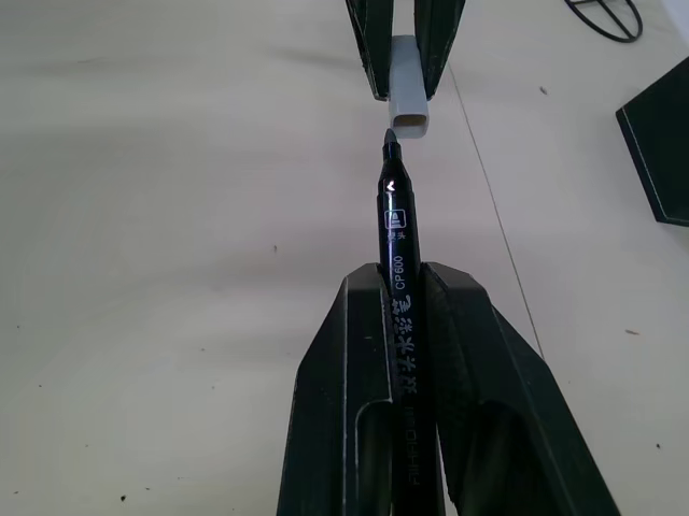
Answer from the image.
Camera distance of the marker at <395, 220>?
around 10 centimetres
Roughly how much farther back than the spot at <364, 330> is the spot at <401, 212>?
around 3 centimetres
Which is farther from the spot the photo was taken from, the spot at <537, 411> or the spot at <200, 363>?
the spot at <200, 363>
